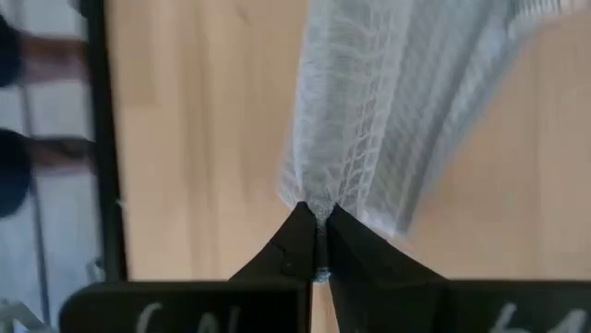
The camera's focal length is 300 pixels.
estimated 3D distance, the spot at (x=447, y=264) to the spot at (x=253, y=37) (cm) ... 18.4
excess range of the spot at (x=148, y=251) relative to the spot at (x=447, y=90) (cm) ... 9.6
the spot at (x=576, y=253) distance from the spot at (x=148, y=251) (cm) ... 28.1
the spot at (x=576, y=253) depth (from camera) (cm) ... 14.3
estimated depth of the spot at (x=447, y=264) (cm) ... 16.5
the spot at (x=300, y=292) depth (from camera) (cm) ... 3.4
line length the spot at (x=447, y=90) to the spot at (x=300, y=292) (cm) ... 15.4
